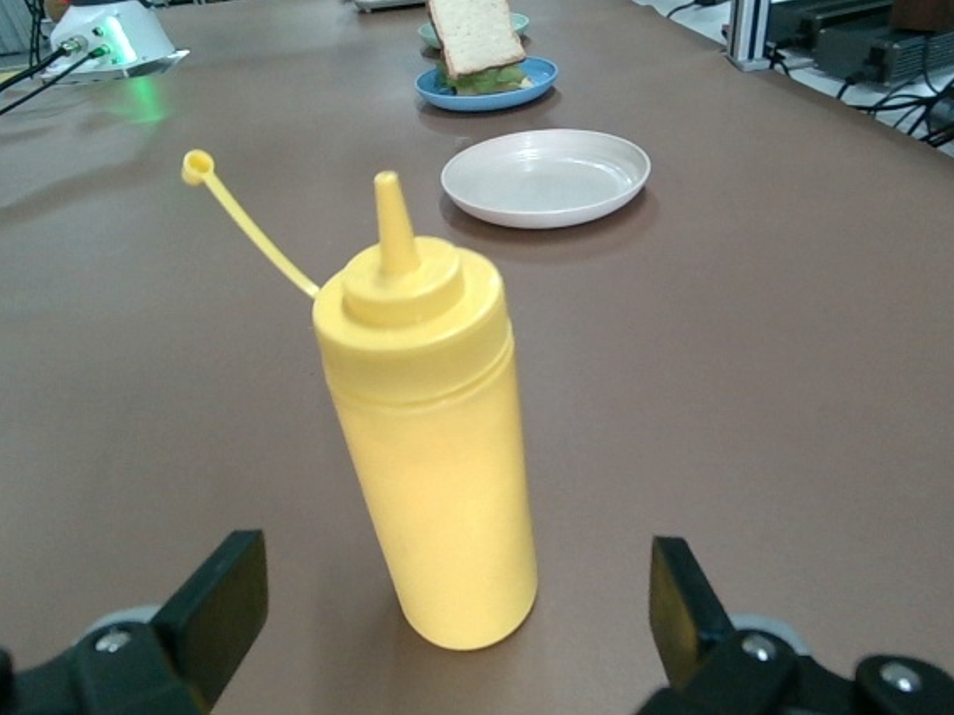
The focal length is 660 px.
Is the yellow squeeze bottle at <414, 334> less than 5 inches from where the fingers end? Yes
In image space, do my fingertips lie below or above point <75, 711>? Above
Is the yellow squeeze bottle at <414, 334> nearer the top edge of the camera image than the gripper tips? Yes
